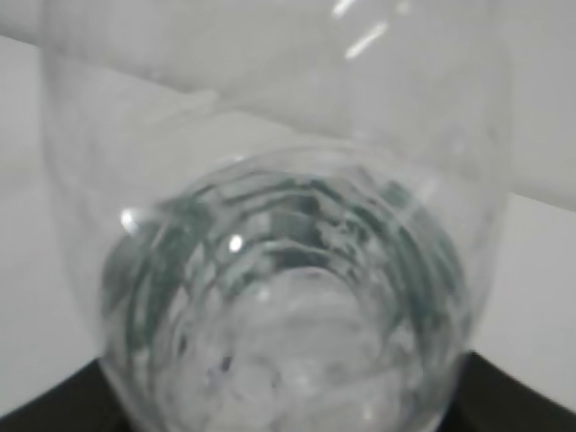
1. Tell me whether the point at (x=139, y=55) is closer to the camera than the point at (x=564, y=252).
no
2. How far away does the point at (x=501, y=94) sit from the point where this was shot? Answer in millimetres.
approx. 397 millimetres
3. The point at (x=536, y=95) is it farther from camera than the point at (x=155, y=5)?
no
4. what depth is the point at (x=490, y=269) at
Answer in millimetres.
approx. 358 millimetres
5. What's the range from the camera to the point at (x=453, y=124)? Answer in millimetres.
approx. 425 millimetres
